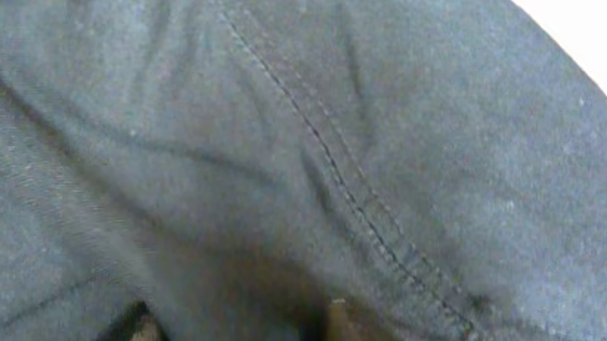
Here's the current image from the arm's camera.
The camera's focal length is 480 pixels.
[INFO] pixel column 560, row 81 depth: 15.5 centimeters
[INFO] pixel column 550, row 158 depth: 14.6 centimeters
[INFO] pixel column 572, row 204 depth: 14.3 centimeters
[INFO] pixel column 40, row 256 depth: 9.9 centimeters
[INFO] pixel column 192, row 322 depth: 10.2 centimeters
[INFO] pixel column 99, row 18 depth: 11.6 centimeters
